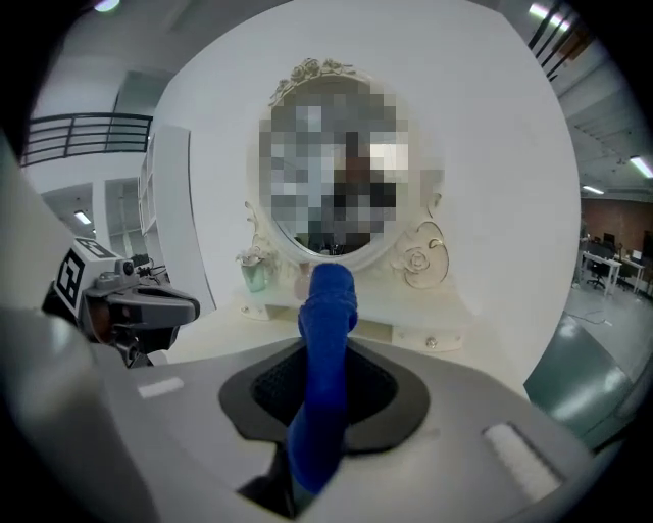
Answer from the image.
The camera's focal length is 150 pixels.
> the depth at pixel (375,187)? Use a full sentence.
Pixel (375,187) has a depth from the camera of 386 millimeters.
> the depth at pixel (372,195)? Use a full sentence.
Pixel (372,195) has a depth from the camera of 395 millimeters.
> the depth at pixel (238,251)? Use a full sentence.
Pixel (238,251) has a depth from the camera of 690 millimeters.
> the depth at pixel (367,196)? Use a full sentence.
Pixel (367,196) has a depth from the camera of 401 millimeters.
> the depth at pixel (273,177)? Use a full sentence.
Pixel (273,177) has a depth from the camera of 489 millimeters.
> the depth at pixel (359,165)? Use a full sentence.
Pixel (359,165) has a depth from the camera of 386 millimeters.
